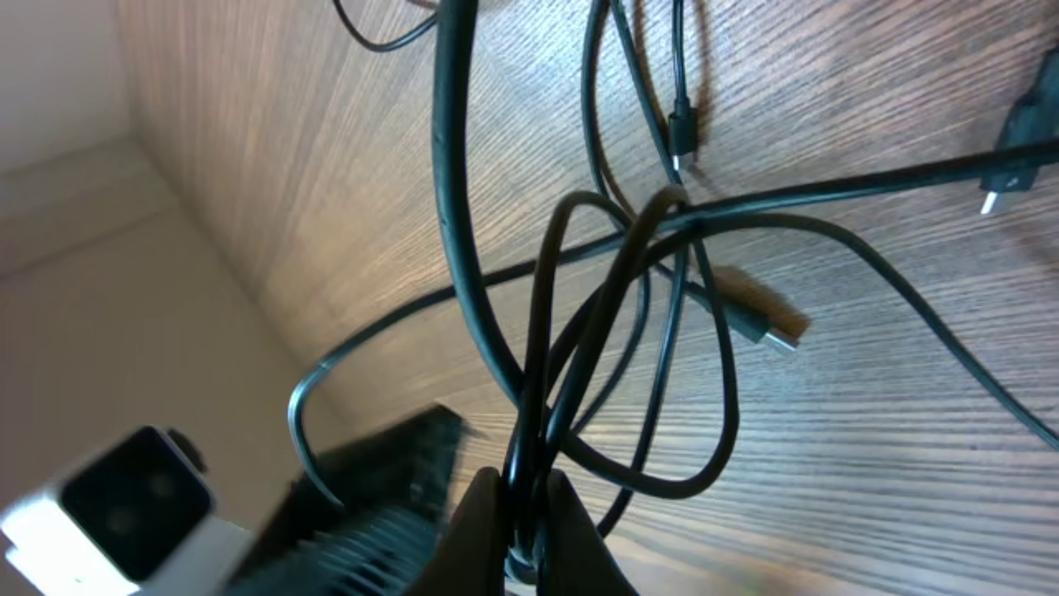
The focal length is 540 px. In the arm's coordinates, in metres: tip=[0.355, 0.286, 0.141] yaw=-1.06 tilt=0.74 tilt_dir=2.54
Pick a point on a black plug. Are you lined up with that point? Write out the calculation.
Black plug: at (1031, 123)
Going straight down, the gripper lands at: (809, 172)
Gap right in the picture ≈ 0.046 m
Gap up in the picture ≈ 0.031 m
Picture right, in the arm's axes = (cos(yaw), sin(yaw)) = (cos(-1.06), sin(-1.06)) = (0.489, -0.872)
Picture up, in the arm's axes = (-sin(yaw), cos(yaw)) = (0.872, 0.489)
Move = gap right · picture right + gap up · picture up = 0.046 · (0.489, -0.872) + 0.031 · (0.872, 0.489) = (0.050, -0.025) m
Target = tip + move = (0.355, 0.286) + (0.050, -0.025) = (0.405, 0.261) m
Length of the move = √(0.050² + (-0.025)²) = 0.056 m
Lined up (within 0.02 m)? 0.056 ≥ 0.02, so no
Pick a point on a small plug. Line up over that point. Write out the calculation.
Small plug: at (685, 116)
Going straight down, the gripper lands at: (809, 172)
Gap right in the picture ≈ -0.046 m
Gap up in the picture ≈ 0.008 m
Picture right, in the arm's axes = (cos(yaw), sin(yaw)) = (cos(-1.06), sin(-1.06)) = (0.489, -0.872)
Picture up, in the arm's axes = (-sin(yaw), cos(yaw)) = (0.872, 0.489)
Move = gap right · picture right + gap up · picture up = -0.046 · (0.489, -0.872) + 0.008 · (0.872, 0.489) = (-0.016, 0.044) m
Target = tip + move = (0.355, 0.286) + (-0.016, 0.044) = (0.339, 0.330) m
Length of the move = √((-0.016)² + 0.044²) = 0.047 m
Lined up before the move (within 0.02 m)? 0.047 ≥ 0.02, so no
